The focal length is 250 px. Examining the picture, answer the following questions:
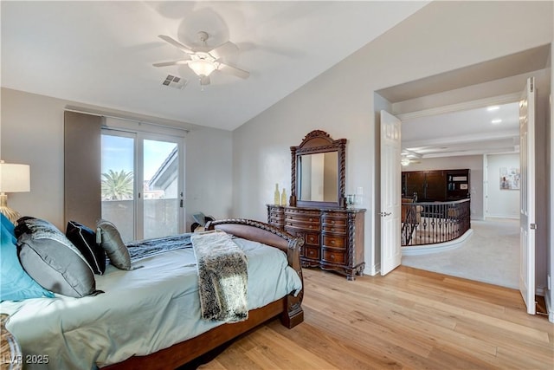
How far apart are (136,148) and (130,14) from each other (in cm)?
238

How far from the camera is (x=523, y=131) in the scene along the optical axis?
9.50ft

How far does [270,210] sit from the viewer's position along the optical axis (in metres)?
4.57

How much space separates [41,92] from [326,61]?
13.6 ft

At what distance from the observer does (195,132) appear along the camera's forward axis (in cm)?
531

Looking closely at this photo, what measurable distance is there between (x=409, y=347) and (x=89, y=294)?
2375 millimetres

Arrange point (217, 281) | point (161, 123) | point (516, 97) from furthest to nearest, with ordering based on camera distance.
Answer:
point (161, 123)
point (516, 97)
point (217, 281)

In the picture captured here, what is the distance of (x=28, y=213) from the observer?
11.4 ft

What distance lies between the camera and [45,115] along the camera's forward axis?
3.62 m

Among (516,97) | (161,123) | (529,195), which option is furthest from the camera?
(161,123)

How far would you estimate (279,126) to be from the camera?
5039mm

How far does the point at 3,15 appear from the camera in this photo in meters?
2.44

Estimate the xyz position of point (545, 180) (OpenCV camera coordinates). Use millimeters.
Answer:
(3083, -50, 2906)

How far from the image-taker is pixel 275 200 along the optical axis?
476 cm

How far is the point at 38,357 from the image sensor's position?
1208mm

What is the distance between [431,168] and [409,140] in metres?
4.46

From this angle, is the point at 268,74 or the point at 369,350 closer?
the point at 369,350

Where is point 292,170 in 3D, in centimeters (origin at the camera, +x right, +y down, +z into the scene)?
(28, -27, 469)

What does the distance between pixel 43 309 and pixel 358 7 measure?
395cm

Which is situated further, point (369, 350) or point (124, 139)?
point (124, 139)

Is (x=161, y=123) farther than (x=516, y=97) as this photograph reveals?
Yes

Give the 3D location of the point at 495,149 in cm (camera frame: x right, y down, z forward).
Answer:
(719, -117, 833)

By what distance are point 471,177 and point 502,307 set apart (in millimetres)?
8814
